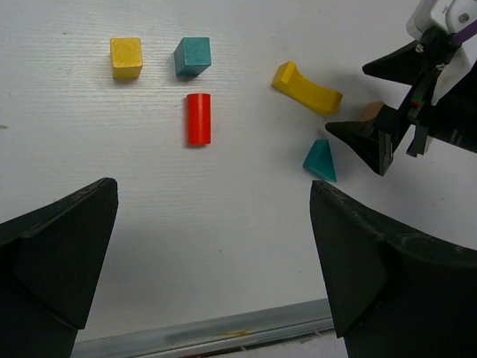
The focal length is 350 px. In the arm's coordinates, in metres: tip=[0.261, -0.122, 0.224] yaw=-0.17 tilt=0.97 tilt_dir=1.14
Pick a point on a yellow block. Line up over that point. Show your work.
Yellow block: pixel (322, 99)
Spot straight below the gripper: (147, 171)
Error right in the image ~ 0.190 m
Error up in the image ~ 0.079 m
Image right, in the arm's axes = (cos(yaw), sin(yaw)) = (cos(-0.17), sin(-0.17)) = (0.986, -0.169)
Image up, in the arm's axes = (-sin(yaw), cos(yaw)) = (0.169, 0.986)
Move = error right * image right + error up * image up = 0.190 * (0.986, -0.169) + 0.079 * (0.169, 0.986) = (0.201, 0.046) m
Target = tip + move = (0.261, -0.122) + (0.201, 0.046) = (0.462, -0.076) m
Distance to move = sqrt(0.201**2 + 0.046**2) = 0.206 m
Lined up before moving (within 0.02 m)? 0.206 >= 0.02, so no
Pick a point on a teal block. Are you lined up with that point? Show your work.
Teal block: pixel (318, 163)
Spot straight below the gripper: (147, 171)
Error right in the image ~ 0.182 m
Error up in the image ~ 0.009 m
Image right, in the arm's axes = (cos(yaw), sin(yaw)) = (cos(-0.17), sin(-0.17)) = (0.986, -0.169)
Image up, in the arm's axes = (-sin(yaw), cos(yaw)) = (0.169, 0.986)
Move = error right * image right + error up * image up = 0.182 * (0.986, -0.169) + 0.009 * (0.169, 0.986) = (0.181, -0.022) m
Target = tip + move = (0.261, -0.122) + (0.181, -0.022) = (0.442, -0.144) m
Distance to move = sqrt(0.181**2 + (-0.022)**2) = 0.182 m
Lined up (within 0.02 m)? 0.182 >= 0.02, so no
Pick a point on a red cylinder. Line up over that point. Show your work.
Red cylinder: pixel (198, 105)
Spot straight below the gripper: (147, 171)
Error right in the image ~ 0.046 m
Error up in the image ~ 0.066 m
Image right, in the arm's axes = (cos(yaw), sin(yaw)) = (cos(-0.17), sin(-0.17)) = (0.986, -0.169)
Image up, in the arm's axes = (-sin(yaw), cos(yaw)) = (0.169, 0.986)
Move = error right * image right + error up * image up = 0.046 * (0.986, -0.169) + 0.066 * (0.169, 0.986) = (0.057, 0.057) m
Target = tip + move = (0.261, -0.122) + (0.057, 0.057) = (0.318, -0.065) m
Distance to move = sqrt(0.057**2 + 0.057**2) = 0.081 m
Lined up before moving (within 0.02 m)? 0.081 >= 0.02, so no
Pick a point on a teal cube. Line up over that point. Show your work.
Teal cube: pixel (192, 55)
Spot straight below the gripper: (147, 171)
Error right in the image ~ 0.032 m
Error up in the image ~ 0.105 m
Image right, in the arm's axes = (cos(yaw), sin(yaw)) = (cos(-0.17), sin(-0.17)) = (0.986, -0.169)
Image up, in the arm's axes = (-sin(yaw), cos(yaw)) = (0.169, 0.986)
Move = error right * image right + error up * image up = 0.032 * (0.986, -0.169) + 0.105 * (0.169, 0.986) = (0.049, 0.098) m
Target = tip + move = (0.261, -0.122) + (0.049, 0.098) = (0.310, -0.024) m
Distance to move = sqrt(0.049**2 + 0.098**2) = 0.110 m
Lined up before moving (within 0.02 m)? 0.110 >= 0.02, so no
